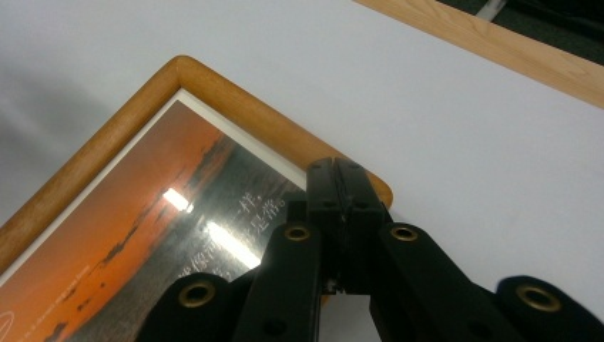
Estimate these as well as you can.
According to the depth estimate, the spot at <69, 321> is 11cm from the camera.
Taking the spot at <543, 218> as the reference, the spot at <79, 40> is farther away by 7cm.
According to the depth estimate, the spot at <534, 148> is 20cm from the camera.
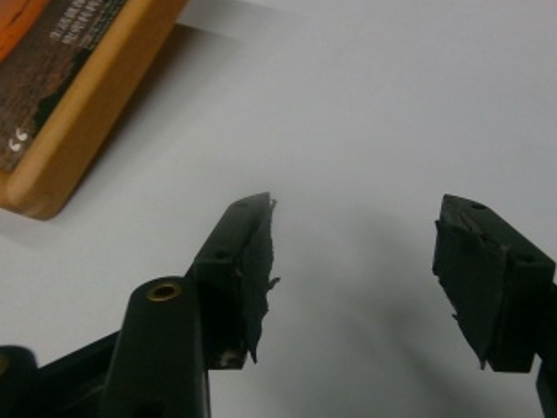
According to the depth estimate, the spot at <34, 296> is 17cm from the camera.
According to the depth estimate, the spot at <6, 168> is 18cm from the camera.
